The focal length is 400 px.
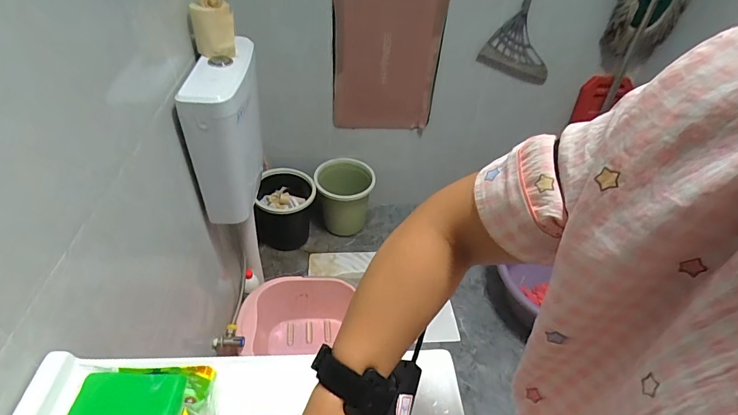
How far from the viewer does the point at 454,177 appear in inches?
70.06

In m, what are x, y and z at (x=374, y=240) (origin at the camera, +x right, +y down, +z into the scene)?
(0.025, 0.145, 1.750)

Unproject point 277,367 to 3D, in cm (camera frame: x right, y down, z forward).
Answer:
(-11.2, 19.5, 48.8)

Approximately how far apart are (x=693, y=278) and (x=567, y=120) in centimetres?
161.9

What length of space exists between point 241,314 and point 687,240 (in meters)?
1.301

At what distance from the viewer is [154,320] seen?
118.8 centimetres

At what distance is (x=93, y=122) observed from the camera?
84.4 cm

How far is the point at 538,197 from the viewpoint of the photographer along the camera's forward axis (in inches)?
9.72

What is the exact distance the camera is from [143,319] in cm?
116.8

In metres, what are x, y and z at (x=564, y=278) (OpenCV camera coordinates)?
(0.117, 0.043, 0.239)

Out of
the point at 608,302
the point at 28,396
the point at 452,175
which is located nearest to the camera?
the point at 608,302

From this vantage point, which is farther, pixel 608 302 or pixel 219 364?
pixel 219 364

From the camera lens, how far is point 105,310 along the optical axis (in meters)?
1.101

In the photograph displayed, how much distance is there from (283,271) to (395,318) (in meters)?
1.399

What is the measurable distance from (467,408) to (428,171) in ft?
2.984

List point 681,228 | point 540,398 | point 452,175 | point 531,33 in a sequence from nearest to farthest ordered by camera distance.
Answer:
point 681,228 → point 540,398 → point 531,33 → point 452,175

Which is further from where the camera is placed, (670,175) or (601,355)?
(601,355)

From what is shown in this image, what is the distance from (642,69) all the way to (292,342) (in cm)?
164.9

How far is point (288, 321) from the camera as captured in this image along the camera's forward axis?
4.596ft

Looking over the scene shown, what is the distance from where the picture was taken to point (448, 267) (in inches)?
11.98

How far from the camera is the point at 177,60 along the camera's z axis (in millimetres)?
956

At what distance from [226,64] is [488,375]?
47.50 inches
